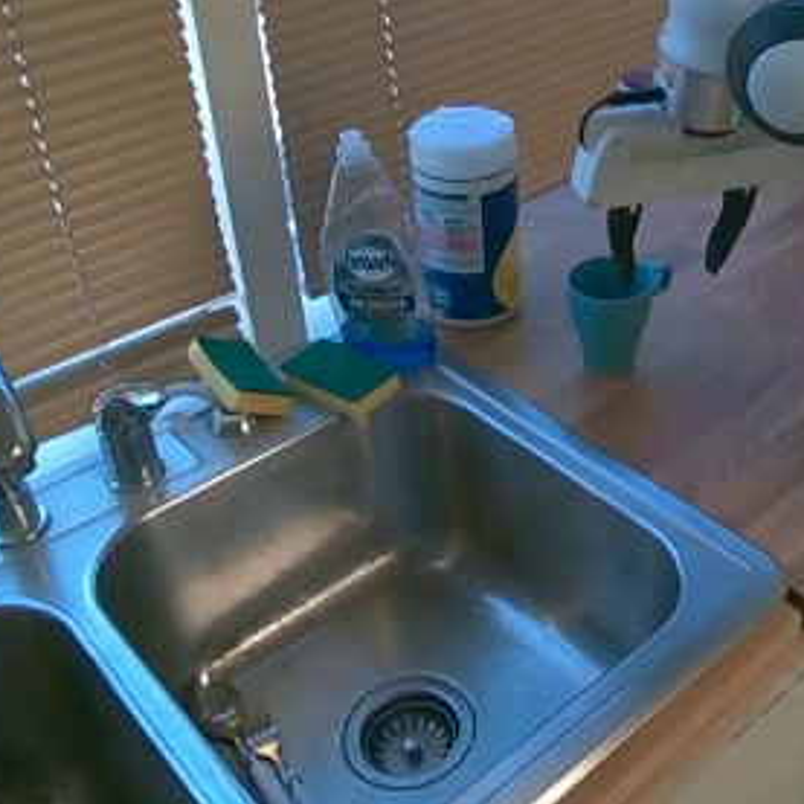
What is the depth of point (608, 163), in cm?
90.4
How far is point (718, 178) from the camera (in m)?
0.96
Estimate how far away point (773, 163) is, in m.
0.97
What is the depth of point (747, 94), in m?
0.76
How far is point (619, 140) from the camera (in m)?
0.89
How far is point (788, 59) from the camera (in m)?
0.74
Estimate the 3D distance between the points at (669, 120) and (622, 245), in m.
0.12
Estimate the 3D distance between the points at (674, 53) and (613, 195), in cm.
12.4
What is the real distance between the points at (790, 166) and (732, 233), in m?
0.08
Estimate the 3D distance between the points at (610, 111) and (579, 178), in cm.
6.4
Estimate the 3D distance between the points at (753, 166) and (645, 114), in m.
0.12
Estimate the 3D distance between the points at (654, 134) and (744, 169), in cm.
10.1
